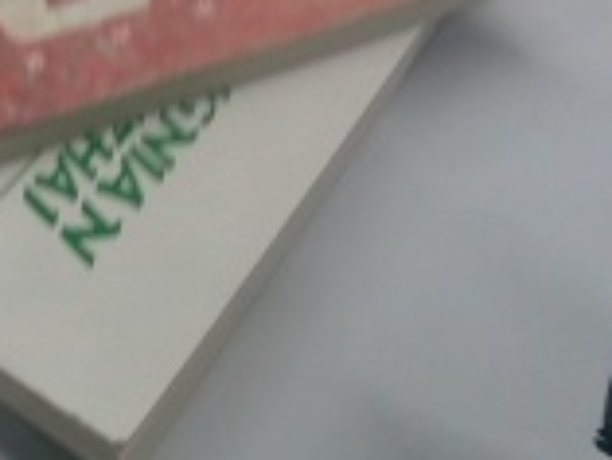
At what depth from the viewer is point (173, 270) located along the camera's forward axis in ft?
0.348

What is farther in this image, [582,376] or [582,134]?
[582,134]

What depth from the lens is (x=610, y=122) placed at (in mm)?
158

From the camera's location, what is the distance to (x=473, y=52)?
0.526 feet

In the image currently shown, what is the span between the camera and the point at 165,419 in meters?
0.108

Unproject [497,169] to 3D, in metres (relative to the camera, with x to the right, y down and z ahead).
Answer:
(0.030, -0.010, 0.149)

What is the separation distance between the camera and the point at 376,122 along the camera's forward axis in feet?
0.487

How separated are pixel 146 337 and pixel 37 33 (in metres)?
0.047

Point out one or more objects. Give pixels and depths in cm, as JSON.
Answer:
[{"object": "white book", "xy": [150, 251], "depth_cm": 10.7}]

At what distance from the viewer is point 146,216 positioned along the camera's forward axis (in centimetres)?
10.9

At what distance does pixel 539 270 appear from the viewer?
14.1 cm

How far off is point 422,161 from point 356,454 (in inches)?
1.99

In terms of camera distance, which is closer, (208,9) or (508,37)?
(208,9)

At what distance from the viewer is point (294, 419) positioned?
0.121 metres

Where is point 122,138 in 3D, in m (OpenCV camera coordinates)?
(-0.025, -0.013, 0.115)

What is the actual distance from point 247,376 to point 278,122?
3.6 cm

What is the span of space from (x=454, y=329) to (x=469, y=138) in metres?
0.035
